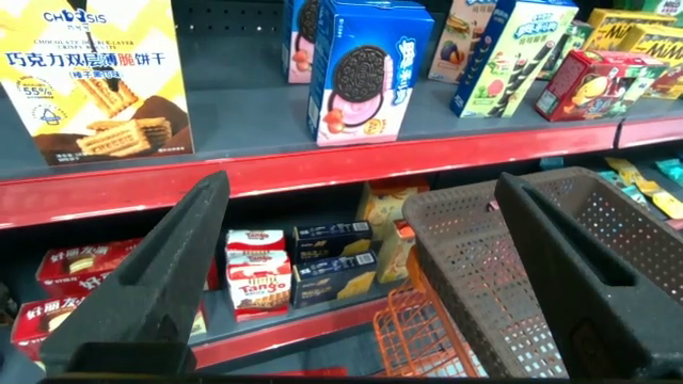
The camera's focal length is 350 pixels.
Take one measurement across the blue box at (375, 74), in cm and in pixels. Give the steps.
Physical size: about 10.5 cm
Endpoints: (314, 67), (416, 79)
Apparent size = sqrt((416 - 314)^2 + (79 - 67)^2) = 103 px
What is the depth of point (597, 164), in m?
1.051
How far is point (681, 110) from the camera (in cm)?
59.1
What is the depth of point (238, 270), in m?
0.576
